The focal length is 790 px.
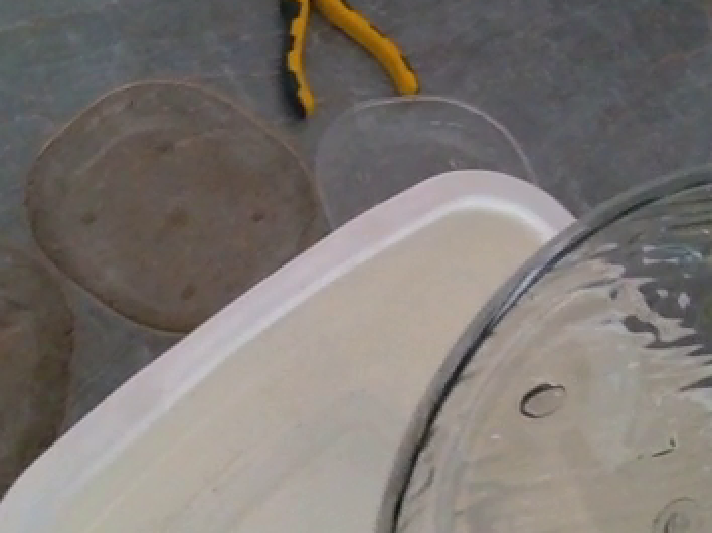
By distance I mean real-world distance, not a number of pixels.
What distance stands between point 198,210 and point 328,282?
8.58 inches

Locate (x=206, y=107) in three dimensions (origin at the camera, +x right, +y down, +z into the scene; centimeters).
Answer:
(-8.8, -9.3, 48.2)

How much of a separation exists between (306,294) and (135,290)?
0.20m

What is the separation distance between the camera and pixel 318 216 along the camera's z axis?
471 mm

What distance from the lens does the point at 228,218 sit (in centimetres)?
45.6

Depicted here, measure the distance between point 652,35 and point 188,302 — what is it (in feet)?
1.44

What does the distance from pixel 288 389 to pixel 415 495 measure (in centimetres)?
20.5

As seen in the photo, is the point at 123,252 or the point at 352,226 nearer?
the point at 352,226

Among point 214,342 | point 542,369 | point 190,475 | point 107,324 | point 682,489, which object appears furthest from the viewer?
point 107,324

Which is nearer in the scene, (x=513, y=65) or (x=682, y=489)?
(x=682, y=489)

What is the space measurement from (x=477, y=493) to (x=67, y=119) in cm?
38.8

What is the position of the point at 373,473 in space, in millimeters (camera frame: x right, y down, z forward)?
(9, 109, 410)

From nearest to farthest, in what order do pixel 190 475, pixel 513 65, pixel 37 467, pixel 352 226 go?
pixel 37 467 → pixel 352 226 → pixel 190 475 → pixel 513 65

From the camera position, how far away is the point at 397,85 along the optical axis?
0.53 m

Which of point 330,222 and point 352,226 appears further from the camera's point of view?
point 330,222

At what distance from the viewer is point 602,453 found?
14.9 cm

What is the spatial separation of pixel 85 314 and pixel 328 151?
0.17m

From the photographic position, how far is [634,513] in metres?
0.15

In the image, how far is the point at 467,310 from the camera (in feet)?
1.18

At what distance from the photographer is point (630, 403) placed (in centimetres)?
15.1

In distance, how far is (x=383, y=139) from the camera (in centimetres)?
51.0

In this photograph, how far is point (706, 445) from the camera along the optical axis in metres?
0.16

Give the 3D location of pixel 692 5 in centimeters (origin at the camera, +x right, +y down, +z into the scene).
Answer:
(28.4, -22.0, 66.8)
